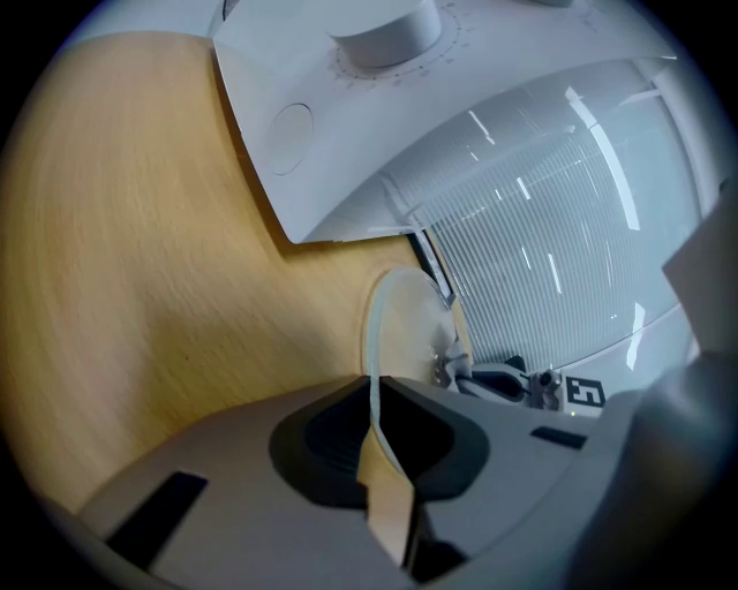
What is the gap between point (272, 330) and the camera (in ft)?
0.27

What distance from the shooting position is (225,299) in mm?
68

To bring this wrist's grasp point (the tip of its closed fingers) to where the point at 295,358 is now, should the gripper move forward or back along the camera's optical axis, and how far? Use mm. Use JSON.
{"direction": "back", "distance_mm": 26}

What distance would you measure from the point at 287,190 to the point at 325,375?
10.1 cm

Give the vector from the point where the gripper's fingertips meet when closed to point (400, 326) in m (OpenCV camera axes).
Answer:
(0.020, -0.023, 0.049)

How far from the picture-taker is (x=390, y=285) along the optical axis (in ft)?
0.58

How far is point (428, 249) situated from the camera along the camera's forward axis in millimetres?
391

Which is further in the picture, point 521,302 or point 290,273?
point 521,302

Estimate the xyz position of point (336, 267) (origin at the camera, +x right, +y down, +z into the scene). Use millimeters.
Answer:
(-27, -21, 135)

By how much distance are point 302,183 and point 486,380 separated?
267mm

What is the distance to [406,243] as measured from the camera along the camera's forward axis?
297 millimetres

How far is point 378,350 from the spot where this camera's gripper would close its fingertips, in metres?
0.03

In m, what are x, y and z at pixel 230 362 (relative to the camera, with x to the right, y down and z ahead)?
(-0.060, 0.029, 0.060)

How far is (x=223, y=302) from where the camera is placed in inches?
2.61

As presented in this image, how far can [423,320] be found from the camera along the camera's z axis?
194 millimetres

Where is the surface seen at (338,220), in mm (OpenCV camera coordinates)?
(-16, -36, 81)

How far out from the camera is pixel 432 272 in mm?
306

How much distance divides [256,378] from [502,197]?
84.1cm

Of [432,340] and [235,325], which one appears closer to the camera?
[235,325]

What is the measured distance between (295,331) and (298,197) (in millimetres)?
69

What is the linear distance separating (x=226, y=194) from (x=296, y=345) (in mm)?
101

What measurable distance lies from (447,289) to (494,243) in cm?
43.4

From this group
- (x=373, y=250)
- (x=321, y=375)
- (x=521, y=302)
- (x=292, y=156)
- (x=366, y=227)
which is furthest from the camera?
(x=521, y=302)

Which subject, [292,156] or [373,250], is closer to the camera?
[292,156]

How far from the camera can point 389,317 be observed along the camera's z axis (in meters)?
0.15

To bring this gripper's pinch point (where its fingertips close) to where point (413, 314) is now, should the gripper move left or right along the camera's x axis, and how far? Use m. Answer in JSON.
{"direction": "right", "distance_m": 0.038}

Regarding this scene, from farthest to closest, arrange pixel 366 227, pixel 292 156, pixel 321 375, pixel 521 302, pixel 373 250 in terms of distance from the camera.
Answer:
pixel 521 302, pixel 373 250, pixel 366 227, pixel 321 375, pixel 292 156
